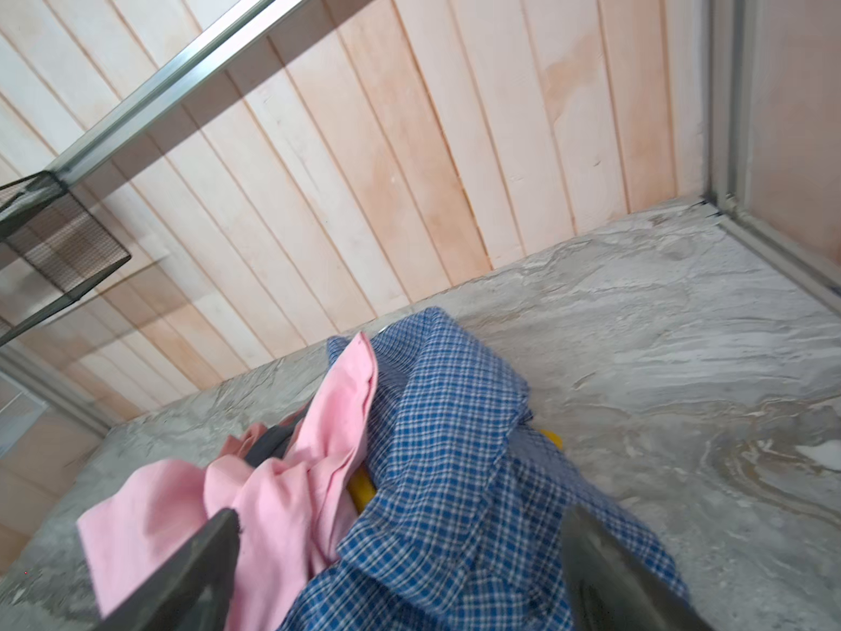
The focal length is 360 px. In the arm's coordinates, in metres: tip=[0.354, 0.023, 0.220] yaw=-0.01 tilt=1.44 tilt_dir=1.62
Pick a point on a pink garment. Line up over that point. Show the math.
Pink garment: pixel (291, 502)
Spot straight below the gripper: below the picture
Error right in the picture ≈ -0.094 m
Error up in the picture ≈ 0.060 m
Picture right, in the arm's axes = (cos(yaw), sin(yaw)) = (cos(-0.01), sin(-0.01)) = (1.000, -0.010)
Picture up, in the arm's axes = (-sin(yaw), cos(yaw)) = (0.010, 1.000)
Move = error right × picture right + error up × picture up = -0.094 × (1.000, -0.010) + 0.060 × (0.010, 1.000) = (-0.093, 0.061) m
Goal = tip + move = (0.354, 0.023) + (-0.093, 0.061) = (0.261, 0.084) m
Distance to move = √((-0.093)² + 0.061²) = 0.111 m
Lined up before moving (within 0.02 m)? 0.111 ≥ 0.02, so no
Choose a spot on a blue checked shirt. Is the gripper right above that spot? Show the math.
Blue checked shirt: pixel (447, 572)
Spot straight below the gripper: below the picture
Error right in the picture ≈ -0.020 m
Error up in the picture ≈ 0.024 m
Picture right, in the arm's axes = (cos(yaw), sin(yaw)) = (cos(-0.01), sin(-0.01)) = (1.000, -0.010)
Picture up, in the arm's axes = (-sin(yaw), cos(yaw)) = (0.010, 1.000)
Move = error right × picture right + error up × picture up = -0.020 × (1.000, -0.010) + 0.024 × (0.010, 1.000) = (-0.020, 0.024) m
Goal = tip + move = (0.354, 0.023) + (-0.020, 0.024) = (0.334, 0.047) m
Distance to move = √((-0.020)² + 0.024²) = 0.031 m
Lined up (within 0.02 m)? 0.031 ≥ 0.02, so no
